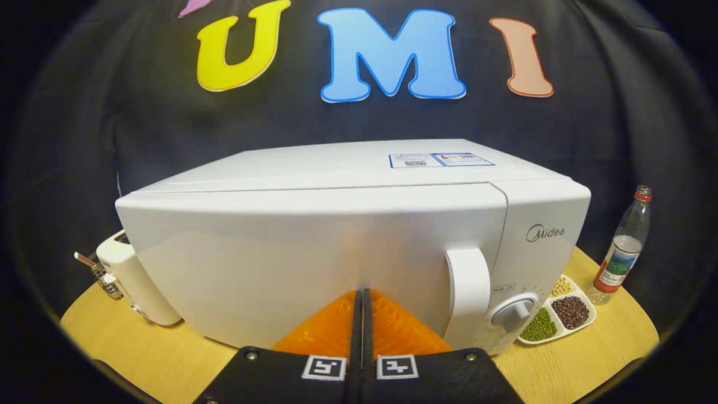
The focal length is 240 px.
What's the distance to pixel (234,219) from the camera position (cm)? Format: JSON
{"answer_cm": 12.1}
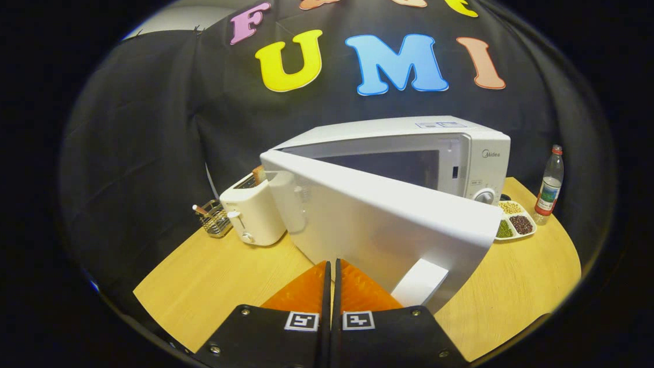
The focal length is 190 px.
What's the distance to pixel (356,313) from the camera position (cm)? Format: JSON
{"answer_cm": 6.7}
